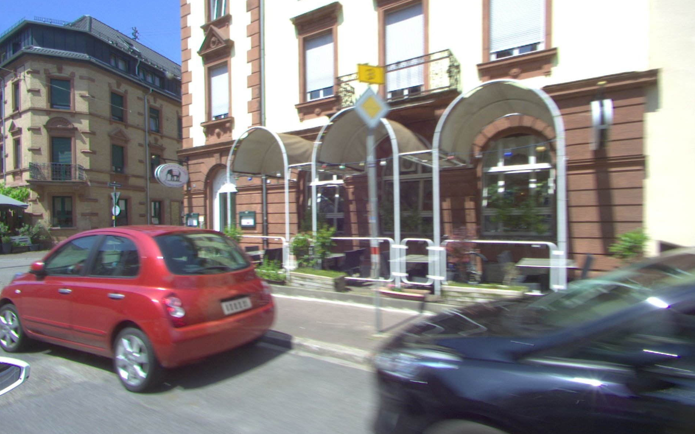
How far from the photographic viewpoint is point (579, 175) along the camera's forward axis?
735cm

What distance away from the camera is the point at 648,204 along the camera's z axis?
22.6ft

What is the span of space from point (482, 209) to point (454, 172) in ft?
3.51

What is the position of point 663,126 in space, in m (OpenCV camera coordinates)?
(5.94, -1.63, 6.79)

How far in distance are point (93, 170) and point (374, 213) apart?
2122 centimetres

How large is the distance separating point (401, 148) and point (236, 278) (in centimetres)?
422

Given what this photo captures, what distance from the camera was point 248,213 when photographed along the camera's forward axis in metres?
12.0

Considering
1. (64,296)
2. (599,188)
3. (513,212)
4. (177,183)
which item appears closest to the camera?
(64,296)

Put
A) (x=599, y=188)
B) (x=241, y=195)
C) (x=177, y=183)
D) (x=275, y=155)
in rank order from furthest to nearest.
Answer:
(x=177, y=183) → (x=241, y=195) → (x=275, y=155) → (x=599, y=188)

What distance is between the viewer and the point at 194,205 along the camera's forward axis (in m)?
13.7

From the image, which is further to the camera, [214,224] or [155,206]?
[155,206]

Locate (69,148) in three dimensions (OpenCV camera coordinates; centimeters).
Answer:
(-1707, -405, 2238)

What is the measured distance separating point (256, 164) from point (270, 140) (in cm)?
73

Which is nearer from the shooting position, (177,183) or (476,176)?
(476,176)

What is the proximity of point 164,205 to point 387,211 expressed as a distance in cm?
2446

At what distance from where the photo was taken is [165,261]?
3484mm

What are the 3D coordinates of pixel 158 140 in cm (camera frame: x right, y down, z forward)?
(-1451, -567, 2793)

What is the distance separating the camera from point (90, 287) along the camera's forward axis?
369 centimetres

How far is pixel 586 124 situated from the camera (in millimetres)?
7314

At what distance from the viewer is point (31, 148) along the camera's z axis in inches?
857

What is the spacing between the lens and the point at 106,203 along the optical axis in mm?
23565

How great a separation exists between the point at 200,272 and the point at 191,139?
11.5 m

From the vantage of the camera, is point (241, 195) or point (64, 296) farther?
point (241, 195)
